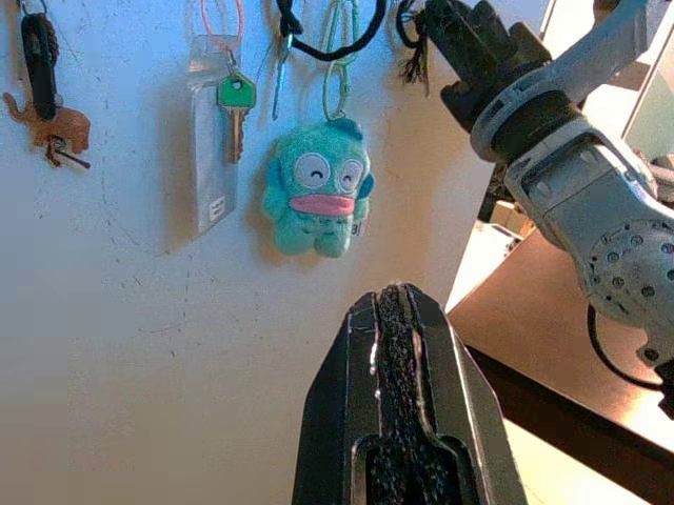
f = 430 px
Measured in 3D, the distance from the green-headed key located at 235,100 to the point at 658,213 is 214 mm.
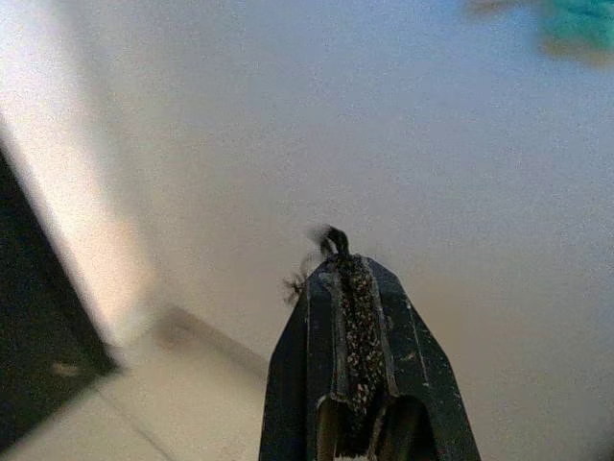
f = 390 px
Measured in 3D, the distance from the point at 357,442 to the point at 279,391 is 17 mm.
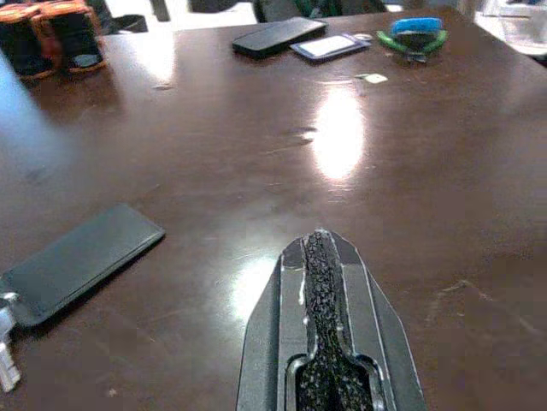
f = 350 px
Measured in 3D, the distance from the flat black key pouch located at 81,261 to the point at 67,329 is 46 mm.
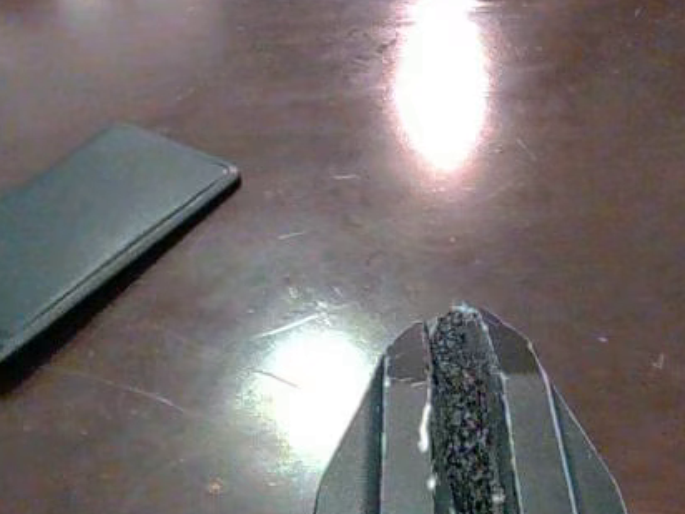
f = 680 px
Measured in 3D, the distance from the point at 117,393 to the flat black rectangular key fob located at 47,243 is 61 mm.
